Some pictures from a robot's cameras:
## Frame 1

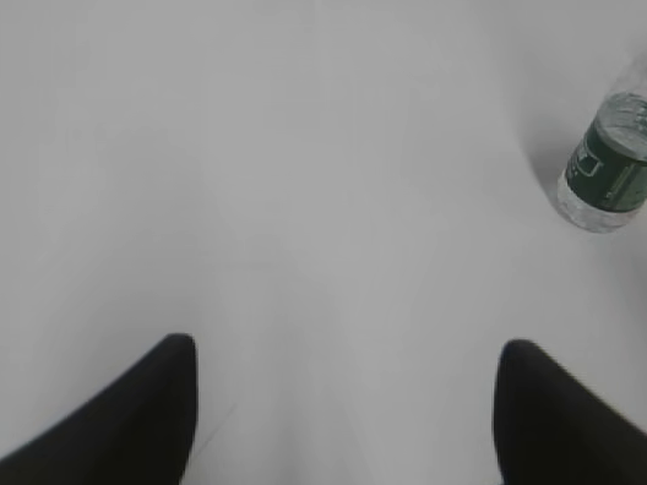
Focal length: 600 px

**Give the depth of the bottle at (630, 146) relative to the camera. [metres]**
0.369

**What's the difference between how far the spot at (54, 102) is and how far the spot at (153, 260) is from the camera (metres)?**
0.084

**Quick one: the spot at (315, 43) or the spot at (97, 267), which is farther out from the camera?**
spot at (315, 43)

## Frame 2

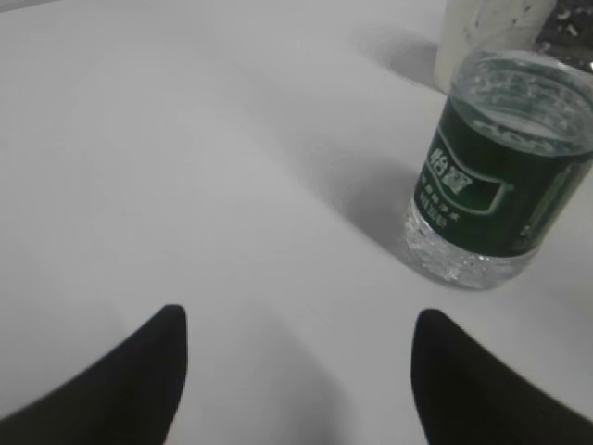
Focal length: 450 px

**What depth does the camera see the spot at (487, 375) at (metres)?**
0.088

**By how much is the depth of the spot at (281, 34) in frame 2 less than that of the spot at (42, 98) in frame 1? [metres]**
0.111

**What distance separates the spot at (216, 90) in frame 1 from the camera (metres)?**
0.509

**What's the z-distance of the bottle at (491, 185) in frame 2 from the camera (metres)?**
0.159

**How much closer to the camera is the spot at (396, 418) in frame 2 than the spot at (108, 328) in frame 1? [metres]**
0.215

